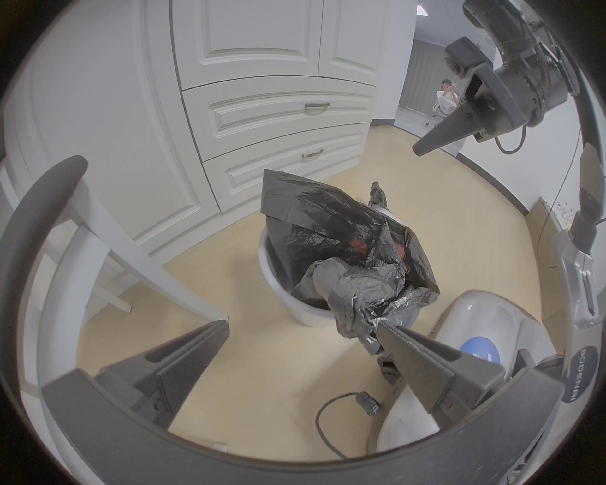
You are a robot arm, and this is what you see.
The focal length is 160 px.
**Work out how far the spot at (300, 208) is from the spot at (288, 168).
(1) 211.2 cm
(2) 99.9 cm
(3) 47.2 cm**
3

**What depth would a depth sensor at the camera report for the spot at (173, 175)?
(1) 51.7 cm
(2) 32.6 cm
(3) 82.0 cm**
2

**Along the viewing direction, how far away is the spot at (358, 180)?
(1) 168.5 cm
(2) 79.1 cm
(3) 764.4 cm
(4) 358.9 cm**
2

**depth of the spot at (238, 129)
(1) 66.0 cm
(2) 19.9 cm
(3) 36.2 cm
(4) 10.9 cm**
3

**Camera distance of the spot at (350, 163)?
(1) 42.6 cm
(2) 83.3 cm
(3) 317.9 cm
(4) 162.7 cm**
2

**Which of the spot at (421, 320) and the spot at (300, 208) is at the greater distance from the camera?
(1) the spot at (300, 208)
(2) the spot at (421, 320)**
2

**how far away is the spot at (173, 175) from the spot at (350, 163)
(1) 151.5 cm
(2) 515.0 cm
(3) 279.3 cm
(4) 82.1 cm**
4

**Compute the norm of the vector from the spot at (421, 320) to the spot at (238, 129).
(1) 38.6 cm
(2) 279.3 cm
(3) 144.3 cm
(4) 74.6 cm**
4

